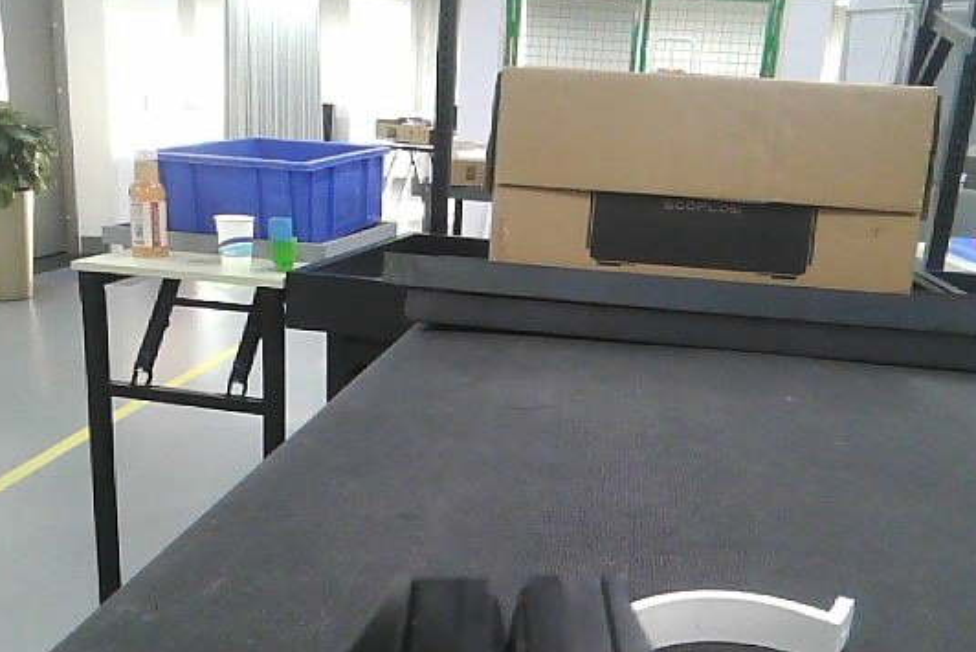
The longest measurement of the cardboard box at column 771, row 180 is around 0.48 m.
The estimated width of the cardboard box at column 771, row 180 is 0.22 m.
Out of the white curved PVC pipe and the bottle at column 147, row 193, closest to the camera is the white curved PVC pipe.
